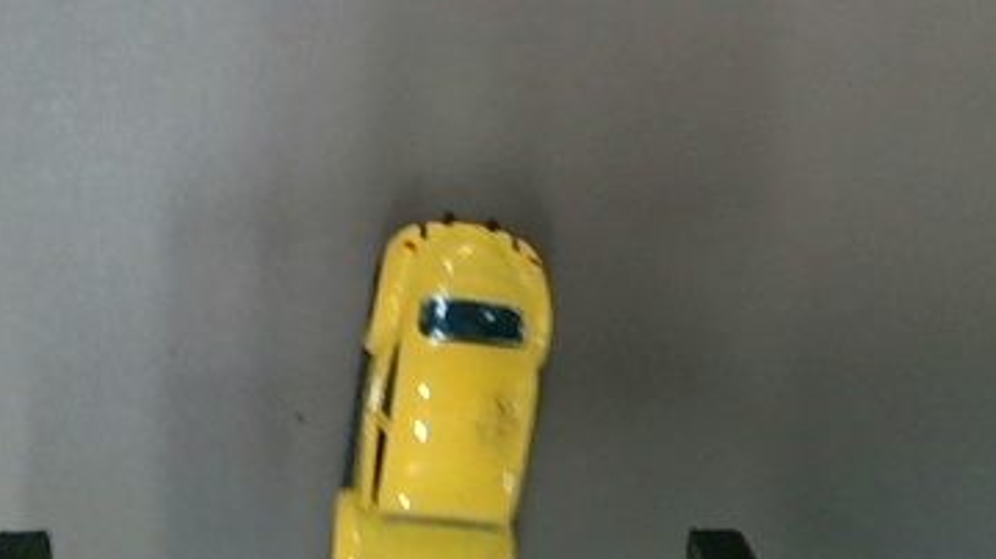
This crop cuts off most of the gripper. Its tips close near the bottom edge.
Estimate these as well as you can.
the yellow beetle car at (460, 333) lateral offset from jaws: Right 1.5 centimeters.
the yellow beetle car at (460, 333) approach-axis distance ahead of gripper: 9.5 centimeters.
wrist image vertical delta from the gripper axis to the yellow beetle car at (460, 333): Up 0.9 centimeters.
